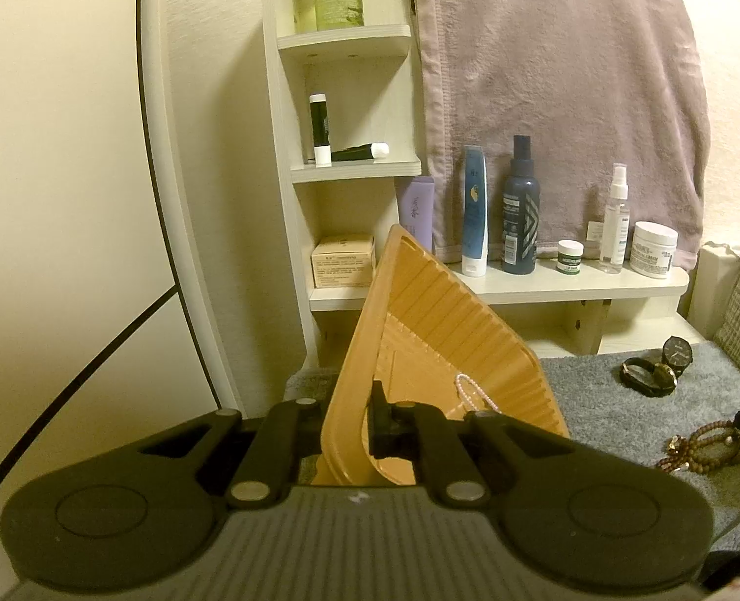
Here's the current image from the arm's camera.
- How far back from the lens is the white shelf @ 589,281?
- about 36.2 centimeters
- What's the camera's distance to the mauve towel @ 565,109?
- about 32.9 centimeters
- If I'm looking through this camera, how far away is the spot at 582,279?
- about 36.9 centimeters
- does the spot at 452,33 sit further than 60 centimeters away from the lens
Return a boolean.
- false
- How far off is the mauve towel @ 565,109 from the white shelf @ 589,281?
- about 20.0 centimeters
